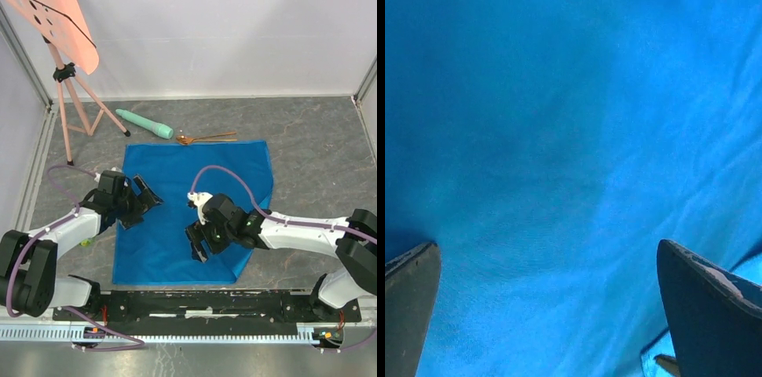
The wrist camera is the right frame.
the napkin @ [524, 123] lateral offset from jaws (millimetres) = left 8
